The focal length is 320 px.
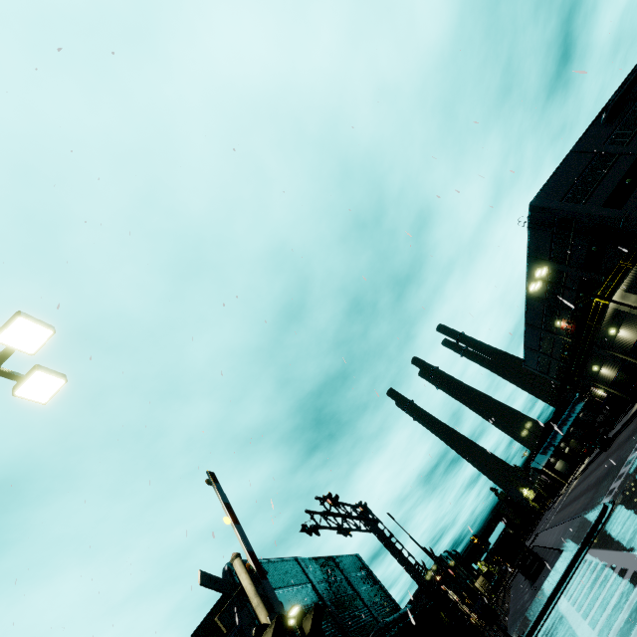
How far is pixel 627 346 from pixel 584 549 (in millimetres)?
21052

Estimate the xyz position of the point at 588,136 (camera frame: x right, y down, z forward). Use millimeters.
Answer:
(28502, -19159, 33594)

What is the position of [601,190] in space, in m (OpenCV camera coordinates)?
(26.49, -11.97, 29.80)

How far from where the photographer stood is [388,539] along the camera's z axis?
19.3m

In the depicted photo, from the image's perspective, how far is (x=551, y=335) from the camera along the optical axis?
47750mm

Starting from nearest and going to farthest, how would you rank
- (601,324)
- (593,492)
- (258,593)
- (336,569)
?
(258,593), (593,492), (601,324), (336,569)

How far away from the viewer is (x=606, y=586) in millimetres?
9539

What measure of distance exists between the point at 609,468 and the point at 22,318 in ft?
118

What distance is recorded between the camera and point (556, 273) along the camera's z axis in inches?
1484

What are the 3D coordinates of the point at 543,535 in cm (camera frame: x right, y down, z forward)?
(3041, 2934, 4297)

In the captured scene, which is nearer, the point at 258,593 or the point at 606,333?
the point at 258,593

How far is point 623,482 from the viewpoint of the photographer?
16.5 metres

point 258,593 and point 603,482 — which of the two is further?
point 603,482

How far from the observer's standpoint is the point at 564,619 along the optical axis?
38.0 feet

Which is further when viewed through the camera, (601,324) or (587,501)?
(601,324)

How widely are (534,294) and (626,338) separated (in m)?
17.1

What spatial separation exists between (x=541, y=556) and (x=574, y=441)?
2049 inches

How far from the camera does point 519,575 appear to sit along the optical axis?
49.5 metres

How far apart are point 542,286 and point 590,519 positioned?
31.6 metres

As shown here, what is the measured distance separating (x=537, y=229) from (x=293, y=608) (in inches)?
1591

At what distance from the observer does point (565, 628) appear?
35.5 feet

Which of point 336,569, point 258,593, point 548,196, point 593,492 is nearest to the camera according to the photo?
point 258,593

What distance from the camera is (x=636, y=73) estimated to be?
33.3 m
